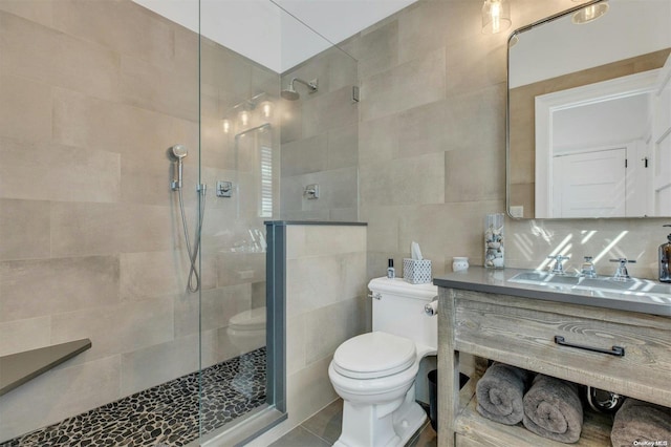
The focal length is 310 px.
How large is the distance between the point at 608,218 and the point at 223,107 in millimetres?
2178

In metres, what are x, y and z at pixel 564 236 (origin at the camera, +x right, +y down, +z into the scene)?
(1.13, 0.06, 1.52)

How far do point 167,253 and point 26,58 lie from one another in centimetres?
131

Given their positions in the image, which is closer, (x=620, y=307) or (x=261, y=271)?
(x=620, y=307)

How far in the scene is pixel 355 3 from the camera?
2.29 m

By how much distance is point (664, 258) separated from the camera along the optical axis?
1238 mm

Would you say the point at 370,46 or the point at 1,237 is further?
the point at 370,46

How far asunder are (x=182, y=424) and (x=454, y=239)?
73.9 inches

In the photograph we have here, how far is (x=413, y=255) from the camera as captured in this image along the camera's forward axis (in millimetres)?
1887

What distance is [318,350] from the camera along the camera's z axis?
6.28 feet

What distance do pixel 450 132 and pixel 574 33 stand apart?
2.29 feet

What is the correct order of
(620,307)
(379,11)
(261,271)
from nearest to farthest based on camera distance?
1. (620,307)
2. (261,271)
3. (379,11)

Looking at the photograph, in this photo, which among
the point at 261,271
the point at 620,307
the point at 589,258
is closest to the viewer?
the point at 620,307

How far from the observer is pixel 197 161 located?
2.31 metres

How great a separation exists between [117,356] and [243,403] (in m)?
0.89

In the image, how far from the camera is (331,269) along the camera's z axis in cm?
202

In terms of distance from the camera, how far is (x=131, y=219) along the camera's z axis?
2.03m

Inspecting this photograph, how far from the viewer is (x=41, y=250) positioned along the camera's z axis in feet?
5.57

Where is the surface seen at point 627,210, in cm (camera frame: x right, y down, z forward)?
(129, -6, 136)

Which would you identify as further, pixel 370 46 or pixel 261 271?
pixel 370 46

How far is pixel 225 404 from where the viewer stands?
5.66 feet

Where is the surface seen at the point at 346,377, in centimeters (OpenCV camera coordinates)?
(5, 70, 140)

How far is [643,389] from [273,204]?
203 centimetres
